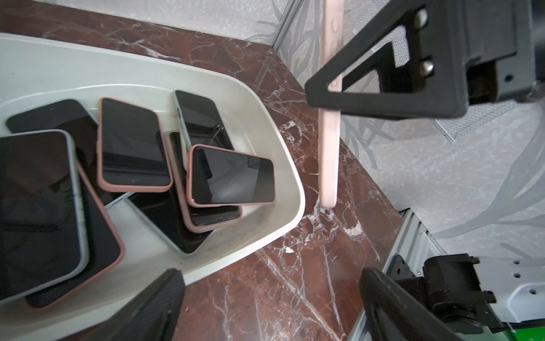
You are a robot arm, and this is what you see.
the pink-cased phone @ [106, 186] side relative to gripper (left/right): left
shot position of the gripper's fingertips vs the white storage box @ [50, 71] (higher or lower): lower
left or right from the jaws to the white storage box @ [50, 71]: left
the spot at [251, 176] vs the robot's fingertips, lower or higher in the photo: higher
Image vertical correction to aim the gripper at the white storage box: up
